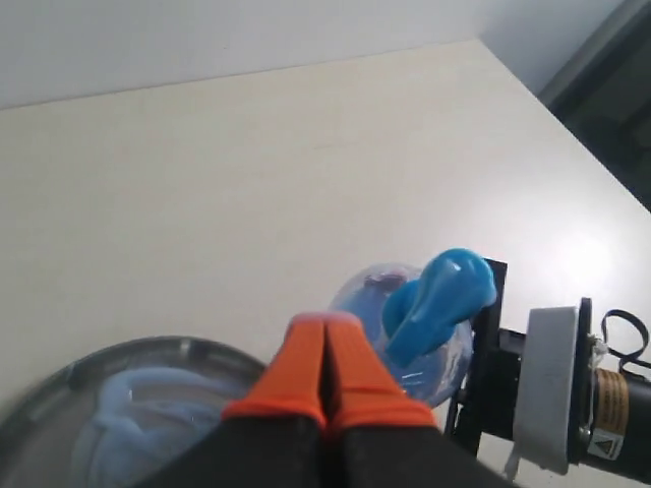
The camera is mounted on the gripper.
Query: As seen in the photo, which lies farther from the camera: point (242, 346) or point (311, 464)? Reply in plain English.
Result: Of point (242, 346) and point (311, 464), the more remote from the camera is point (242, 346).
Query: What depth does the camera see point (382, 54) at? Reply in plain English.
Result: Point (382, 54) lies at roughly 789 mm from the camera.
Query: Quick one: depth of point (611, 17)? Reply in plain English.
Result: The distance between the lens and point (611, 17) is 1176 mm.
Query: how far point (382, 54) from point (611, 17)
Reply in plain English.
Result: The straight-line distance between point (382, 54) and point (611, 17) is 725 mm.
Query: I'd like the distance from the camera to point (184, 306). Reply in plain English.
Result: Point (184, 306) lies at roughly 442 mm from the camera.
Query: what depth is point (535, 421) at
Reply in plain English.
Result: The picture puts point (535, 421) at a depth of 249 mm.
